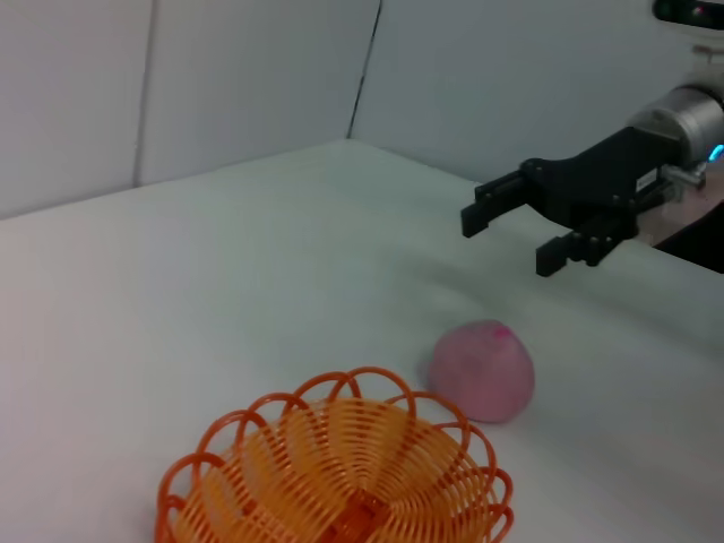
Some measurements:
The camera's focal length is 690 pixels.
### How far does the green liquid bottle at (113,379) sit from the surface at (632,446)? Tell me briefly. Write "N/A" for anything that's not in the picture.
N/A

